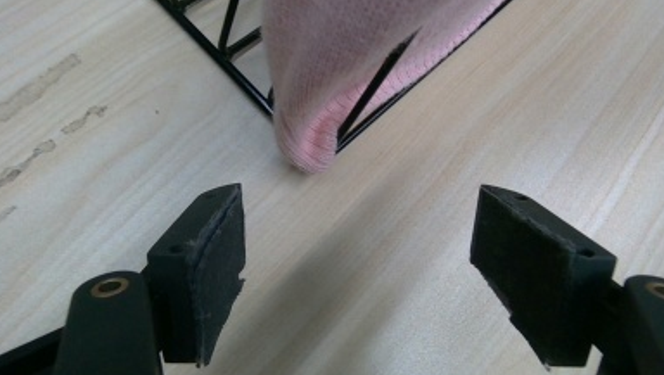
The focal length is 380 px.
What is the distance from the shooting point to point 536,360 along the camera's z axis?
0.143 m

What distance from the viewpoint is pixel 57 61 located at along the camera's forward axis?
15.2 centimetres

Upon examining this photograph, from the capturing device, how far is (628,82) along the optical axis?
7.32 inches

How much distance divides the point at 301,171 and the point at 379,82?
5.1 cm

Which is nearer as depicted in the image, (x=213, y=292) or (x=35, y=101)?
(x=213, y=292)

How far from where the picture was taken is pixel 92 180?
0.140 meters

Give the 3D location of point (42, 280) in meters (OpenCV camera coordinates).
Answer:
(-0.102, 0.033, 0.129)

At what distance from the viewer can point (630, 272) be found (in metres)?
0.158

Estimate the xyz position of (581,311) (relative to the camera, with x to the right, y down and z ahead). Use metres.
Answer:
(0.047, 0.023, 0.070)

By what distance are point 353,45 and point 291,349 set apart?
105 mm

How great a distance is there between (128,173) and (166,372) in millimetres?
74

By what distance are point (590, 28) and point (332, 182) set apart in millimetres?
160

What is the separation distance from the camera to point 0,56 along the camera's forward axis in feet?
0.491

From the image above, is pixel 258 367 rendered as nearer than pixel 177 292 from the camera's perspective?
No

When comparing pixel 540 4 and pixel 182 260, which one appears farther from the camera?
pixel 540 4

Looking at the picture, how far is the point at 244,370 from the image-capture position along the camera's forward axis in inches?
5.11

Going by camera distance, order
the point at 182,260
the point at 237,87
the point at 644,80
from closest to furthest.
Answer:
the point at 182,260 < the point at 237,87 < the point at 644,80

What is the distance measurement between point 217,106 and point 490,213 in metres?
0.114

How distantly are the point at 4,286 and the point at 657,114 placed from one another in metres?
0.286

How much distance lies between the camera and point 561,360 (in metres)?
0.073

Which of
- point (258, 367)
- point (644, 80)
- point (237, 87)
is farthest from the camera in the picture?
point (644, 80)

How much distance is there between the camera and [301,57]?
93mm

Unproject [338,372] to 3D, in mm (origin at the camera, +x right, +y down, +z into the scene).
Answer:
(2, 66, 134)
